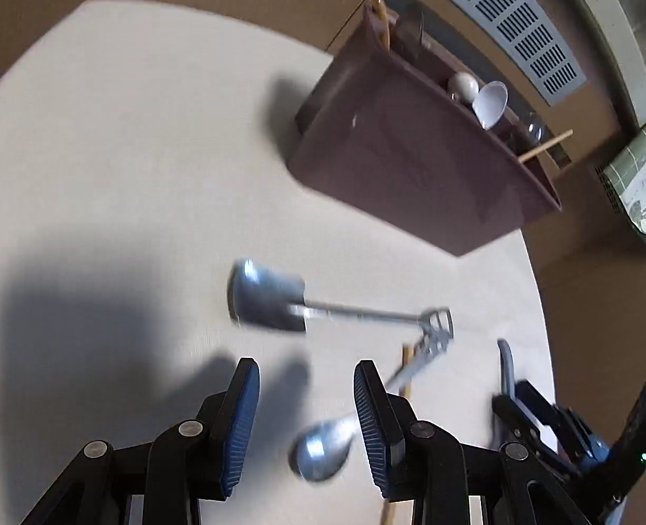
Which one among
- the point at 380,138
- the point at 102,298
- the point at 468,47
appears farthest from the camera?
the point at 468,47

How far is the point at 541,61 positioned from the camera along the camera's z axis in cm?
27.5

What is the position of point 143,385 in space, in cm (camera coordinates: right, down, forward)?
(-7.3, 4.9, 11.0)

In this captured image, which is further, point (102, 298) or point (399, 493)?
point (102, 298)

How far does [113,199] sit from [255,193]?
80 millimetres

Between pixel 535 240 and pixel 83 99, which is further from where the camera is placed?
pixel 535 240

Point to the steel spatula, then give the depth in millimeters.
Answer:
(272, 298), 158 millimeters

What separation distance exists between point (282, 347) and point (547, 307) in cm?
92.2

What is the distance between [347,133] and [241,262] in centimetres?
8.7

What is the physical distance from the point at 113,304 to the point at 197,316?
0.127 ft

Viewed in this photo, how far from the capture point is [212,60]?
21.2 centimetres

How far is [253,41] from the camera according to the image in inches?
9.83

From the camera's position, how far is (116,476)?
0.055 meters

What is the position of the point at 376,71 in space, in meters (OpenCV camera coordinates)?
(0.026, -0.088, 0.130)

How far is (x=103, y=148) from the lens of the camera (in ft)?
0.456

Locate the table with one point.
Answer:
[93, 190]

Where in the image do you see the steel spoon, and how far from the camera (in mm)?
[322, 450], 139 mm

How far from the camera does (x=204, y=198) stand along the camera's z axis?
0.161 metres

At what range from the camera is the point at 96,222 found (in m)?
0.125

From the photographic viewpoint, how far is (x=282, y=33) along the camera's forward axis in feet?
0.904
